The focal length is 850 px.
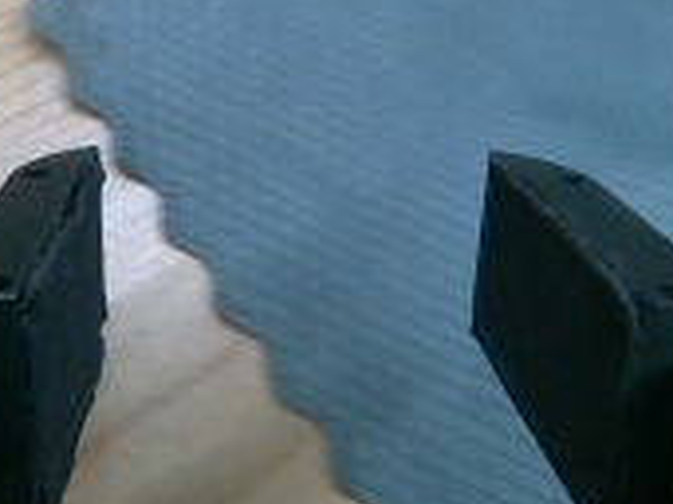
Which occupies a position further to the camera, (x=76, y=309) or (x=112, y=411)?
(x=112, y=411)

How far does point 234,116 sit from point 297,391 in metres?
0.044

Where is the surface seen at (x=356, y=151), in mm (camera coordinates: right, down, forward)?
(3, -16, 136)

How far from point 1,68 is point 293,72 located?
0.154ft

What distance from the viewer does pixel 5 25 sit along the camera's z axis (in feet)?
0.421

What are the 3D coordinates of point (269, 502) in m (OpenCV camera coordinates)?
(-0.009, 0.032, 0.112)

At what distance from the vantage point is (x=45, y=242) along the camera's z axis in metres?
0.075

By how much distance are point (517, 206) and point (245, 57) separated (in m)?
0.064

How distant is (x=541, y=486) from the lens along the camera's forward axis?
12.3cm

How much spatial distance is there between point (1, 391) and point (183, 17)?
86 mm

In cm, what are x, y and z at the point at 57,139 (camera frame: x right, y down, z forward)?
(-4.2, -1.7, 12.3)

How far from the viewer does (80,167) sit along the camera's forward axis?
0.088 m

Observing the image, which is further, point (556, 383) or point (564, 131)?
point (564, 131)

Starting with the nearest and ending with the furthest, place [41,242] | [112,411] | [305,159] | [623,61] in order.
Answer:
1. [41,242]
2. [112,411]
3. [305,159]
4. [623,61]

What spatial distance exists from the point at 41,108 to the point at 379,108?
5.4 centimetres

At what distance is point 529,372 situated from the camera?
8.9 centimetres

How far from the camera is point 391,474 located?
0.386 ft

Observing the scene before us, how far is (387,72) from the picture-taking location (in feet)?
0.472

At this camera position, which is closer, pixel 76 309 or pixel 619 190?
pixel 76 309

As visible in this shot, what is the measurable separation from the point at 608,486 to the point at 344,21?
0.093 m

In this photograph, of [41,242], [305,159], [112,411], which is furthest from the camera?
[305,159]

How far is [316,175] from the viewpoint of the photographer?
133 millimetres

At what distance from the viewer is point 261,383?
0.386 feet
